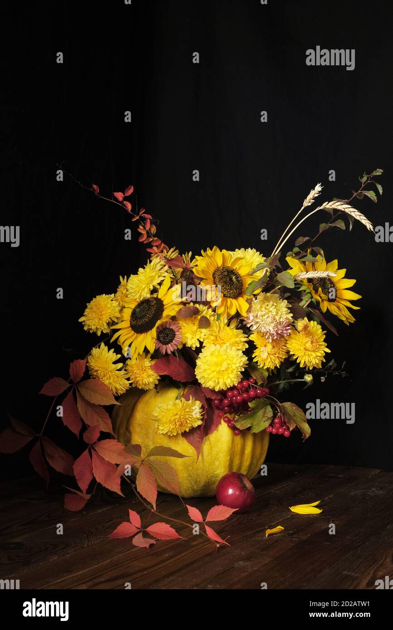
the sunflower at pixel (145,319) camera distance ... 5.7 feet
est. distance the dried wheat stalk at pixel (348,211) to the pumpkin vase at pixel (188,467) ... 1.7 feet
straight-line distance the red autumn leaf at pixel (71,414) to the red apple at pixel (235,492) ... 1.0 feet
